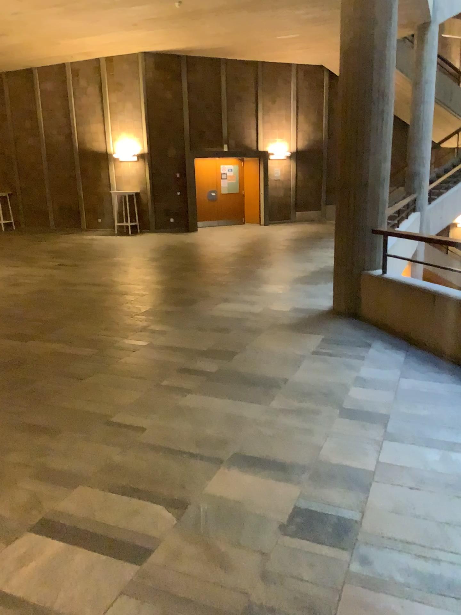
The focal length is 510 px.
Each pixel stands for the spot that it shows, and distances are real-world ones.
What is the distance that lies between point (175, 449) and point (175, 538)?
0.75 m

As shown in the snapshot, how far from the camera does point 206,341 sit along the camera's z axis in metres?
4.75

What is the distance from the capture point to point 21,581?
1.95 metres

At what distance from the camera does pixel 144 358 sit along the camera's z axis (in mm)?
4379

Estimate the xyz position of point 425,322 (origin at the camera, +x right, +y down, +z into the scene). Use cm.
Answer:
(169, 18, 441)

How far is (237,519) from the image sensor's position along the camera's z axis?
90.1 inches

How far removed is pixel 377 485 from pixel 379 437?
1.60ft

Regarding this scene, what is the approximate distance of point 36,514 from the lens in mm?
2354

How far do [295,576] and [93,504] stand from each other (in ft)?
3.32

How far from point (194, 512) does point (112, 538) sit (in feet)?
1.24

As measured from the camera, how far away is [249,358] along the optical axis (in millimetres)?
4309

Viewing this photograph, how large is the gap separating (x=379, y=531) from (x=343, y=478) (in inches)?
15.9

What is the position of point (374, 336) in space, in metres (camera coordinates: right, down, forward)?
(1.37, 0.34, 4.82)

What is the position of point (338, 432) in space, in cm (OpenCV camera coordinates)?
(65, 78, 303)

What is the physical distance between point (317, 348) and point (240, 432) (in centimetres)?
164

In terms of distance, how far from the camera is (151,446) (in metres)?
2.93

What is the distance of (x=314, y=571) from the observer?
1.97 metres

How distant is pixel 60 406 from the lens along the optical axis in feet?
11.4
